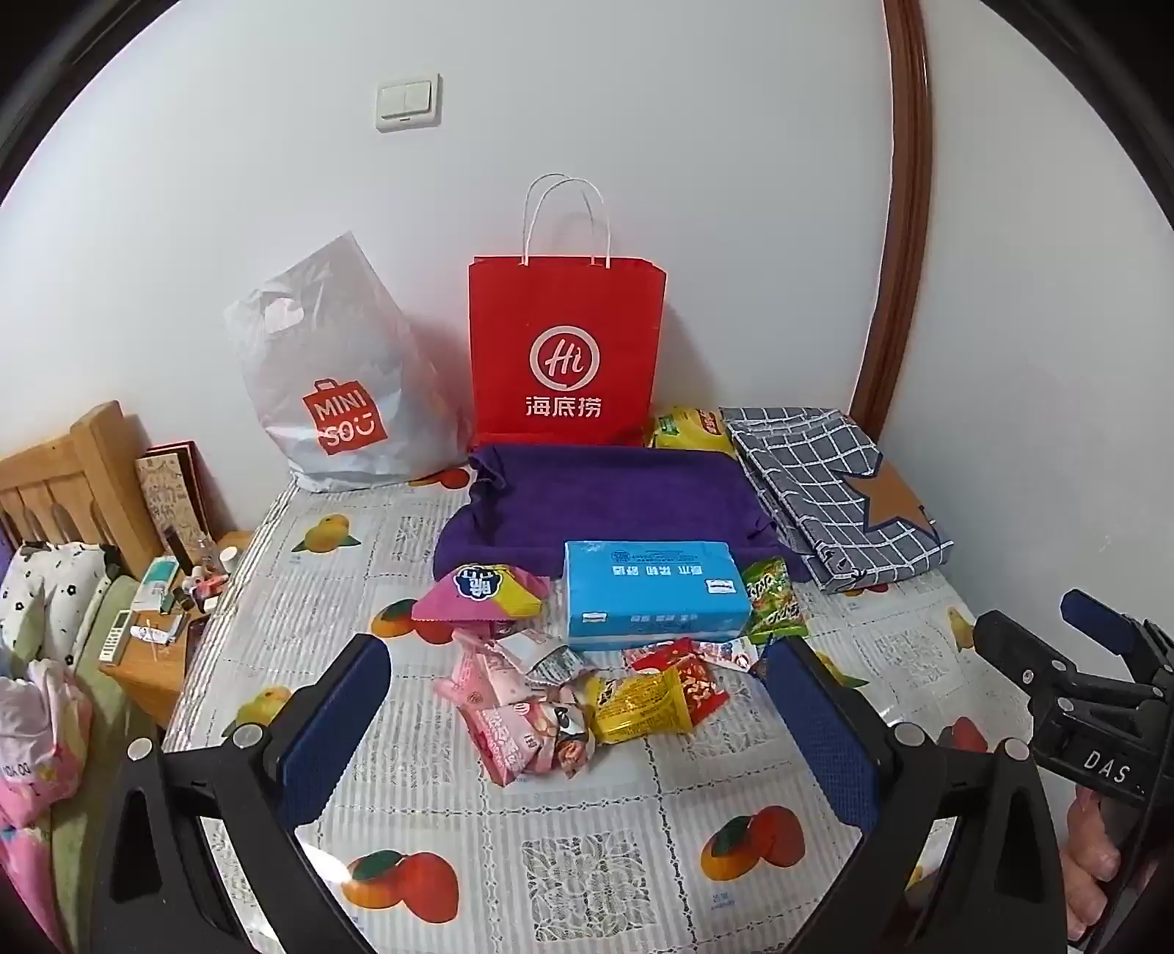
How about the blue box, does it exceed 2 inches across? Answer yes or no.
Answer:
yes
Which is farther from the spot the photo was taken from, the blue box or the counter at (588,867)?
Answer:
The more distant is the blue box.
